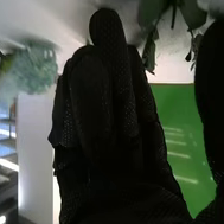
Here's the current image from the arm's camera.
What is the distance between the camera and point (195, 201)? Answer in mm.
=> 1049
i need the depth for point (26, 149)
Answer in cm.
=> 316.0
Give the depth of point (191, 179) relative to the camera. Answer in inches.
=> 41.6
